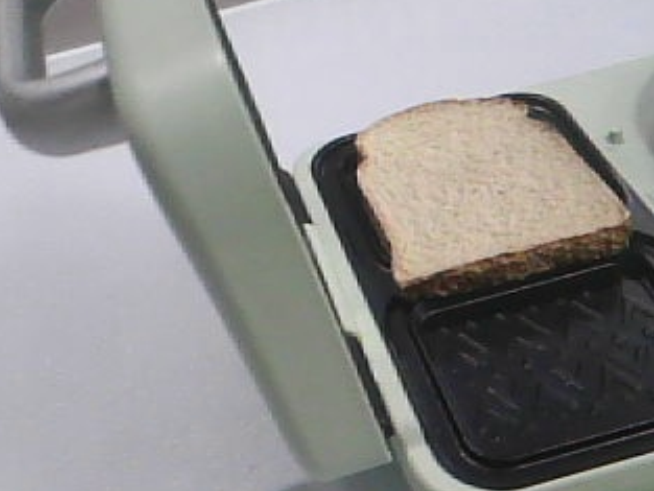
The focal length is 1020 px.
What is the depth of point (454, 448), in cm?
39.3
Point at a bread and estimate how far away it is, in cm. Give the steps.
Position in the image: (479, 195)
Endpoints: (373, 216), (586, 163)
Size in pixels = √((586 - 373)² + (216 - 163)²) = 219 px
Actual size ≈ 10.3 cm
Distance = focal length × actual size / size in pixels = 1020 × 10.3 / 219 = 48.0 cm
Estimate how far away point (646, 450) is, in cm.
38.0
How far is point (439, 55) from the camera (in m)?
0.706
